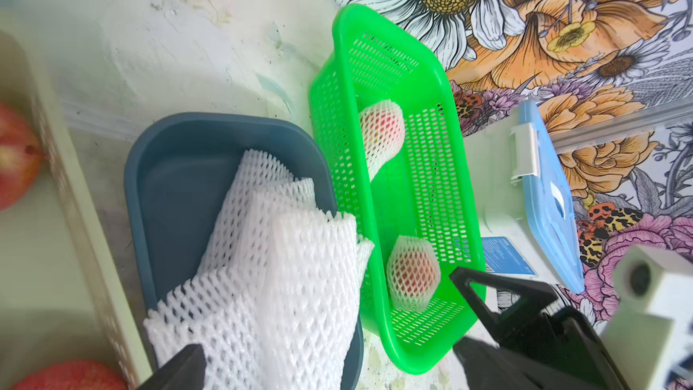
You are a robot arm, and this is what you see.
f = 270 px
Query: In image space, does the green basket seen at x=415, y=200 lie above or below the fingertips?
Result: Above.
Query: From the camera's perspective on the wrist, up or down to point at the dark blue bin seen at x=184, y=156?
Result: Up.
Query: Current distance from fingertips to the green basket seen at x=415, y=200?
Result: 410 millimetres.
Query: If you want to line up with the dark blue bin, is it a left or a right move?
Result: Left.
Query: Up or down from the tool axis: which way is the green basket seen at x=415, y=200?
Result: Down.
